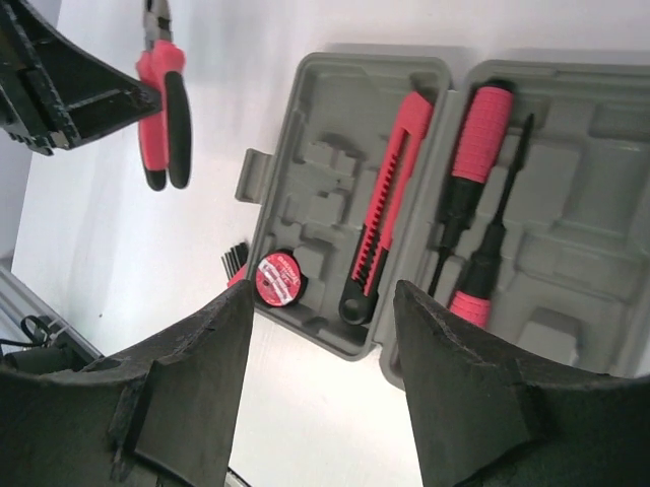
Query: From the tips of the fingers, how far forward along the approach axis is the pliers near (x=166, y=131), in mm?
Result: 159 mm more.
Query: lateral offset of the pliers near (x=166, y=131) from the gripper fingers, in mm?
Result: Estimate: 113 mm left.
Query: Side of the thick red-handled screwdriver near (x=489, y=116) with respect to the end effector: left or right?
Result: Confirmed: right.
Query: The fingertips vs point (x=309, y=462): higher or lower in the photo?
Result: In the photo, the fingertips appear higher than point (x=309, y=462).
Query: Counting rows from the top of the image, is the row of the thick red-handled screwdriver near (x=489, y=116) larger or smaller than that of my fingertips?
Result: The row number is smaller for the thick red-handled screwdriver near (x=489, y=116).
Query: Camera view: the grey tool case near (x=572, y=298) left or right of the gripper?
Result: Should be right.
